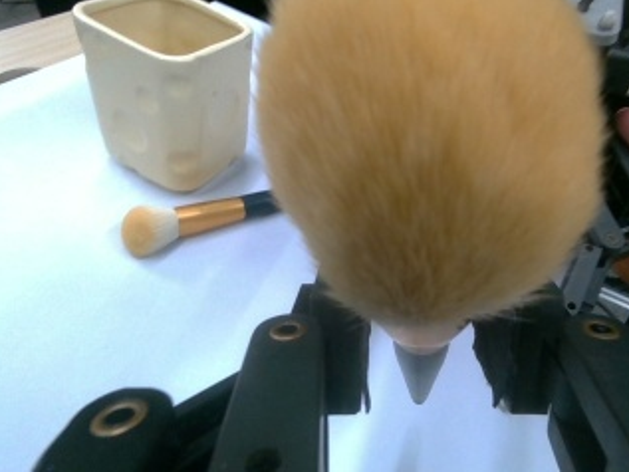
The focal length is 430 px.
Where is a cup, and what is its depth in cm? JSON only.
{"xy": [175, 131], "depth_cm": 27.0}
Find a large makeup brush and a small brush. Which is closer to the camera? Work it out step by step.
Large makeup brush: pixel (429, 119), depth ≈ 5.3 cm
Small brush: pixel (155, 227), depth ≈ 26.4 cm
Comparison: 5.3 < 26.4
Closer: large makeup brush
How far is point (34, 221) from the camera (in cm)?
26.8
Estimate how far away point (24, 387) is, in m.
0.207
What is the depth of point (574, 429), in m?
0.072
